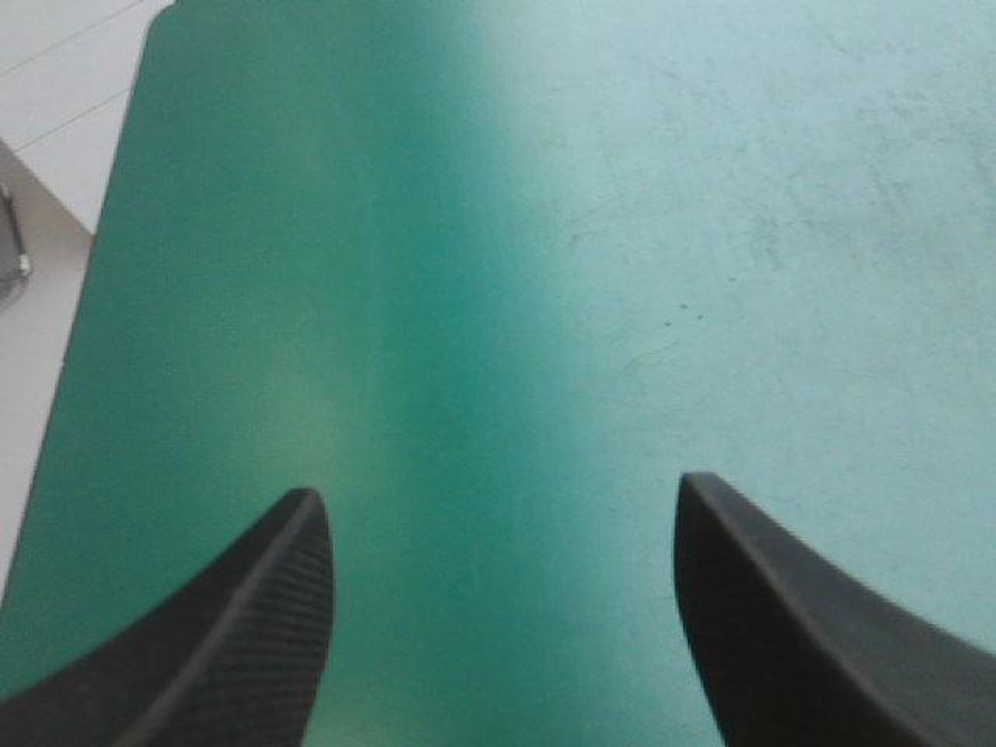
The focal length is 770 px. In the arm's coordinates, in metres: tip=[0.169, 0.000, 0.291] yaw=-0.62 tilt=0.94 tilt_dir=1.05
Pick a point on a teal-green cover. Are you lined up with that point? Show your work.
Teal-green cover: pixel (467, 312)
Going straight down, the gripper lands at: (580, 719)
Offset right in the picture ≈ -0.047 m
Offset up in the picture ≈ 0.209 m
Picture right, in the arm's axes = (cos(yaw), sin(yaw)) = (cos(-0.62), sin(-0.62)) = (0.814, -0.581)
Picture up, in the arm's axes = (-sin(yaw), cos(yaw)) = (0.581, 0.814)
Move = offset right × picture right + offset up × picture up = -0.047 × (0.814, -0.581) + 0.209 × (0.581, 0.814) = (0.083, 0.197) m
Goal = tip + move = (0.169, 0.000) + (0.083, 0.197) = (0.252, 0.197) m
Length of the move = √(0.083² + 0.197²) = 0.214 m
Lined up (within 0.02 m)? 0.214 ≥ 0.02, so no
